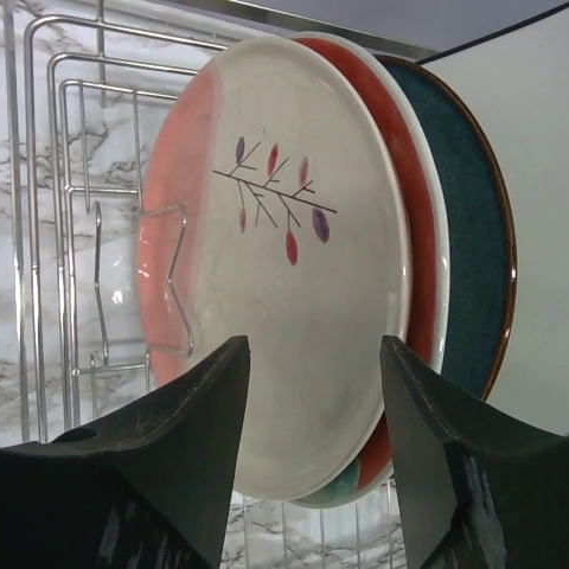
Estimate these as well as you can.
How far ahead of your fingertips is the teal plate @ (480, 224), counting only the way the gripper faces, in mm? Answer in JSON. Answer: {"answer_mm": 48}
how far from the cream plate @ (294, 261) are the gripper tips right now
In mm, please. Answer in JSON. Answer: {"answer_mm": 54}
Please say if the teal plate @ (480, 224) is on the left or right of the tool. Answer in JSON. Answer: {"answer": "right"}
